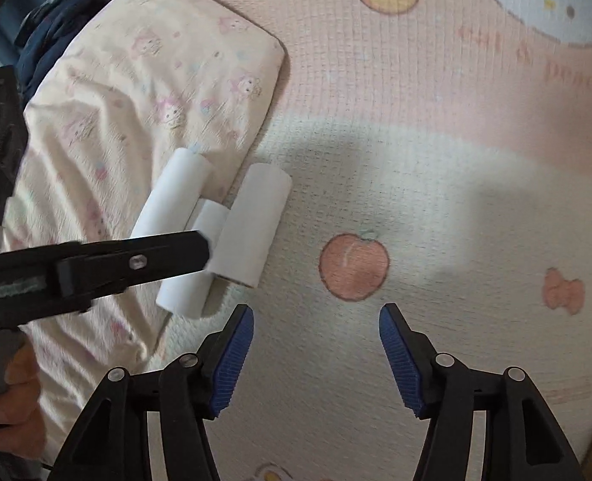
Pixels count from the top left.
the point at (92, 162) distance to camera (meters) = 0.209
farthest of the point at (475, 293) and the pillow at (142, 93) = pillow at (142, 93)
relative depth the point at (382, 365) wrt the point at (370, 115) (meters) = -0.067
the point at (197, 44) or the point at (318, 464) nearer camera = point at (318, 464)
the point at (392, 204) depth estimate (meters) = 0.242
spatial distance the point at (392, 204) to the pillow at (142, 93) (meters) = 0.305
